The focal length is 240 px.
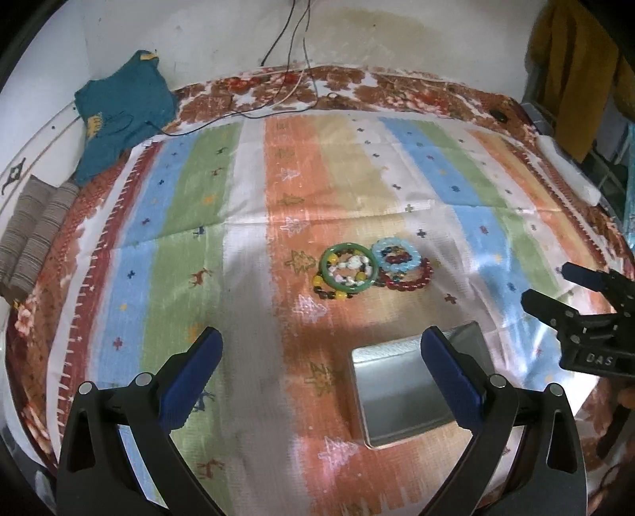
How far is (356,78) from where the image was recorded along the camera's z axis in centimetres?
72.0

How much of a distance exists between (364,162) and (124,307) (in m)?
0.51

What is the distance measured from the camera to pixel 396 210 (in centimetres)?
38.6

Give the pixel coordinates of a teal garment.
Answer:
(123, 111)

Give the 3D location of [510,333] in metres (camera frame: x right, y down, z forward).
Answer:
(0.272, 0.103, 0.263)

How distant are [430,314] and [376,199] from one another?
0.21m

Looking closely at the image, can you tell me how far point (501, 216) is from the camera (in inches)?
15.90

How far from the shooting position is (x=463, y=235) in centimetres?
36.2

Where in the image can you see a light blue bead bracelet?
(396, 255)

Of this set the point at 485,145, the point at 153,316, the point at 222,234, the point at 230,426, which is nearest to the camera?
the point at 230,426

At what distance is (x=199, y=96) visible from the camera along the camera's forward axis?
0.65 meters

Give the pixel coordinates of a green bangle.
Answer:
[348, 268]

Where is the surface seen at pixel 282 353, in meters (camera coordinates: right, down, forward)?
(-0.043, 0.100, 0.250)

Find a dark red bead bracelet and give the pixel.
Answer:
(414,284)

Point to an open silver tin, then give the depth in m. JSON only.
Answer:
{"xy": [405, 393], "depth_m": 0.230}

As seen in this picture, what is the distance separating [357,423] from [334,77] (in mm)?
987

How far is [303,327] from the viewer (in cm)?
27.2

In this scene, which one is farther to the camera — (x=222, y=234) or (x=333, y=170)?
(x=333, y=170)

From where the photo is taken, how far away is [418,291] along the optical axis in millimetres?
309

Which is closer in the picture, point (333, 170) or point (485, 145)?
point (333, 170)

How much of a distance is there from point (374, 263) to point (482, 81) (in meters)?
1.24

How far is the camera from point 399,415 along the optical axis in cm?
21.7
